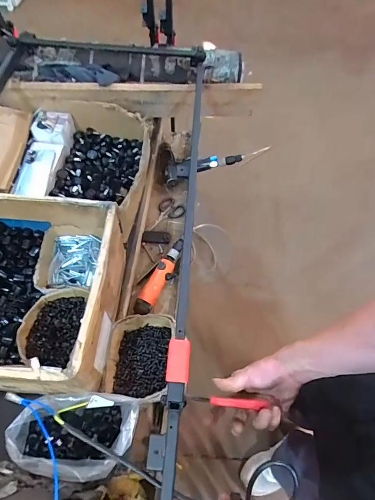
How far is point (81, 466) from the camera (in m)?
0.50
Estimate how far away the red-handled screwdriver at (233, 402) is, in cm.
57.0
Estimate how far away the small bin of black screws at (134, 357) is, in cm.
66.3
